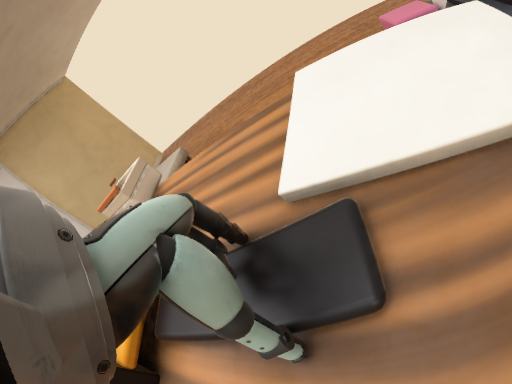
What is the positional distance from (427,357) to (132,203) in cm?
46.0

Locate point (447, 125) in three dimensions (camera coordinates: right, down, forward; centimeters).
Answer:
(11.2, -3.9, 9.8)

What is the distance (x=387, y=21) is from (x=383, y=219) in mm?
2120

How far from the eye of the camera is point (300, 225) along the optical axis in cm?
13.8

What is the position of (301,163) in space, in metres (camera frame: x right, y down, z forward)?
(0.034, -0.021, 0.169)

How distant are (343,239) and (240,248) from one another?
7.7 centimetres

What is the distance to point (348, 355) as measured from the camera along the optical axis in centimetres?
8.7

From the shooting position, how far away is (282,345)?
0.087 metres

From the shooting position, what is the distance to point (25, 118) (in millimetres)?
2144

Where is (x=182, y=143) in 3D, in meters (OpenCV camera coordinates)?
(-1.271, -0.839, 3.779)

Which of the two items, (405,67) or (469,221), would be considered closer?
(469,221)

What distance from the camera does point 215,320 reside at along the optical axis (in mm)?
74

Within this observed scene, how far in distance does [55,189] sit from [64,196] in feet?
0.587

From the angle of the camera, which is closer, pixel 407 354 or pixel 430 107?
pixel 407 354

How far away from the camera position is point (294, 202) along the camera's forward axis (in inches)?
6.83

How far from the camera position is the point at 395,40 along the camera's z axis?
0.171 metres

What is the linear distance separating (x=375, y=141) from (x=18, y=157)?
12.946 ft

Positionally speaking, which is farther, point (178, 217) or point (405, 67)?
point (405, 67)

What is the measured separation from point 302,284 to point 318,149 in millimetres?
98

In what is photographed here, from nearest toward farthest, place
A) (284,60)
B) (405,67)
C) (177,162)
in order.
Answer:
(405,67) → (177,162) → (284,60)

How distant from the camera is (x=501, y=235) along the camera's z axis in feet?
0.207

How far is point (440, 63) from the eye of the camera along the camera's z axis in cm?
11.9

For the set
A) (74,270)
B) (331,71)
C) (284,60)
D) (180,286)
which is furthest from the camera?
(284,60)
